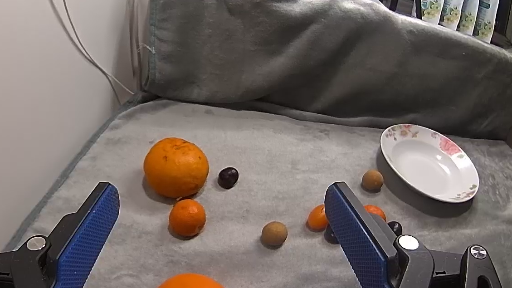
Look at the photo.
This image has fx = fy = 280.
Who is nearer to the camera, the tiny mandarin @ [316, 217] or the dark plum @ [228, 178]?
The tiny mandarin.
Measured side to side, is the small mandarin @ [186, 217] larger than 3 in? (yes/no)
No.
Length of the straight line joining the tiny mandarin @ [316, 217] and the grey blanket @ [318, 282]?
2.8 in.
